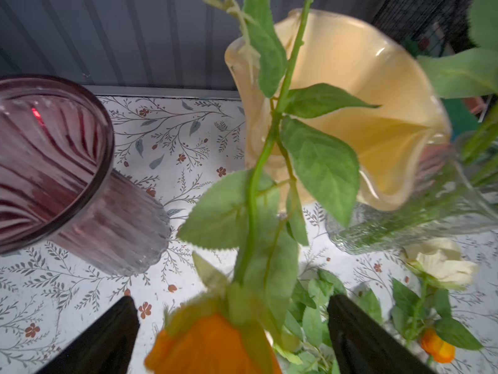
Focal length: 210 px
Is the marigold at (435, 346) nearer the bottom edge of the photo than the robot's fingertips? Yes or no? Yes
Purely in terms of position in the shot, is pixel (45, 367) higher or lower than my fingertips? Lower
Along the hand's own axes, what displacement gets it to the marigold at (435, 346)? Right: 26.0 cm, down: 20.0 cm, forward: 8.9 cm
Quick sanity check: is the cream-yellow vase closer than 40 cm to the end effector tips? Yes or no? Yes
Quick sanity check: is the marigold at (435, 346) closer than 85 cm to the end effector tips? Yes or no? Yes
